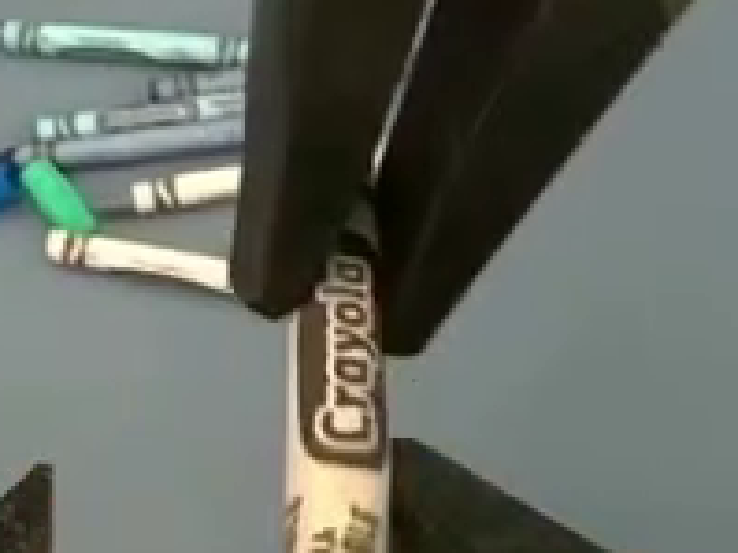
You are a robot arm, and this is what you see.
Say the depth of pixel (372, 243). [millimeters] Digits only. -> 117
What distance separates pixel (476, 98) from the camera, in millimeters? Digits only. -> 111
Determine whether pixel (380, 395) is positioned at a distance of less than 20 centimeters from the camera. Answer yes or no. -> yes
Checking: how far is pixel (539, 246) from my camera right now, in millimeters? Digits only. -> 319
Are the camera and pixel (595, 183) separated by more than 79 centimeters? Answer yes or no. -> no
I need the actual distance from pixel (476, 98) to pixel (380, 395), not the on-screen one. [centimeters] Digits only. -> 2.8
